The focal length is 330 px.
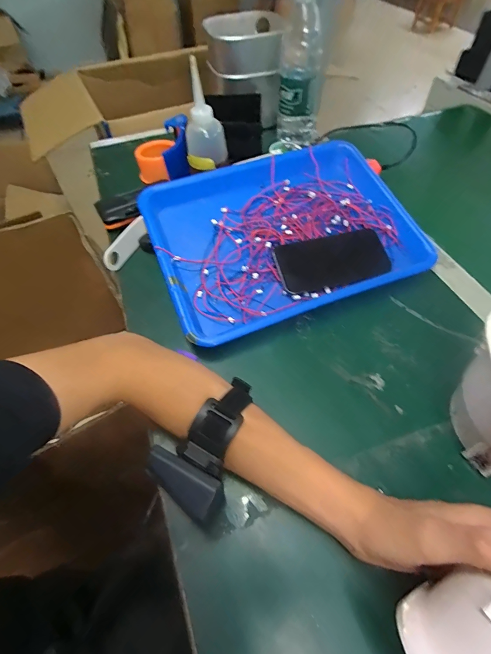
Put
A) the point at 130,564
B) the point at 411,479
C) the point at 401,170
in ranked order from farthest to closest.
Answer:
the point at 401,170 → the point at 130,564 → the point at 411,479

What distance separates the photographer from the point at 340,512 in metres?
0.23

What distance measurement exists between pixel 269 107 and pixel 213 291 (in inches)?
17.51

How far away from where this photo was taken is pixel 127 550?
34.5cm

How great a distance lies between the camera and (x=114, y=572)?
33.4cm

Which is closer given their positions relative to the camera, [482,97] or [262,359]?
[262,359]

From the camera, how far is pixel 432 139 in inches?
32.97

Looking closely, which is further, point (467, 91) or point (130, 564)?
point (467, 91)

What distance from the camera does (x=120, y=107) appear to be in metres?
1.01

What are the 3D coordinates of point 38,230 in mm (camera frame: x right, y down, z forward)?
(-395, -185, 625)

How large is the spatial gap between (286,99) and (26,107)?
716 mm

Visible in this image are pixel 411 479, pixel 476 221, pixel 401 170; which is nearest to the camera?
pixel 411 479

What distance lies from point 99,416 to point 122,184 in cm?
47.1

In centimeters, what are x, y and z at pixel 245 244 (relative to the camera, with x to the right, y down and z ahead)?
(0.0, -10.8, 42.9)

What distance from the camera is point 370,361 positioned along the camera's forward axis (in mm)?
359

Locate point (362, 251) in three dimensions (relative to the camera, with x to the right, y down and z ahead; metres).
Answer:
(0.156, -0.100, 0.437)

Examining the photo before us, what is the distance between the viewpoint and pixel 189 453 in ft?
0.90

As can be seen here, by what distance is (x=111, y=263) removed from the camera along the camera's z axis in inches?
17.34

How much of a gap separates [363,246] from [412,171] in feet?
2.26

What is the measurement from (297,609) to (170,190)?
1.616ft

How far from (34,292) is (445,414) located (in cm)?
80.5

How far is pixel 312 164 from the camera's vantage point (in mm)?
481

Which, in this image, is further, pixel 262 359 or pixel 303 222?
pixel 303 222
